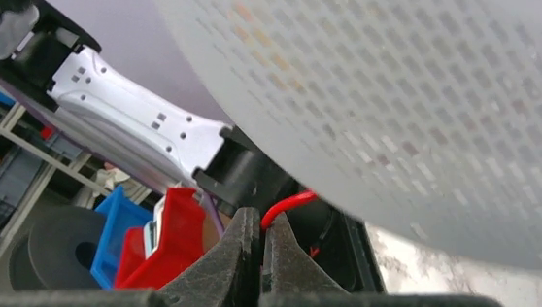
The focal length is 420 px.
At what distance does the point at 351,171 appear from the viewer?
95 millimetres

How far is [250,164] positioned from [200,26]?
297mm

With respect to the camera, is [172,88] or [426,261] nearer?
[426,261]

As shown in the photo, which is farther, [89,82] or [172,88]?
[172,88]

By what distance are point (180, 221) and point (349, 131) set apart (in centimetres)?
58.4

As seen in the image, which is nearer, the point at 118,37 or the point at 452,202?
the point at 452,202

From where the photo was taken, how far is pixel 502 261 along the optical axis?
0.097m

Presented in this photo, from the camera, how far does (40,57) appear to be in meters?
0.435

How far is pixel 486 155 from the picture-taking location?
0.084 meters

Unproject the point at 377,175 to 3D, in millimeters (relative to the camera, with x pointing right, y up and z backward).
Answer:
(24, -5, -94)

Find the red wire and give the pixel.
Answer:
(288, 207)

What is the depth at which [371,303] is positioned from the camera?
3.3cm

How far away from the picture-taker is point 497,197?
0.087m

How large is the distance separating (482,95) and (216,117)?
0.655 metres

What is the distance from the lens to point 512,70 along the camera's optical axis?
77mm

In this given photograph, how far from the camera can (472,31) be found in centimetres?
7.5

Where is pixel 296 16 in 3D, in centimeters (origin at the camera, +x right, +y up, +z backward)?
(0.5, 2.6, -8.0)

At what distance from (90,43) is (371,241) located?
35.1cm
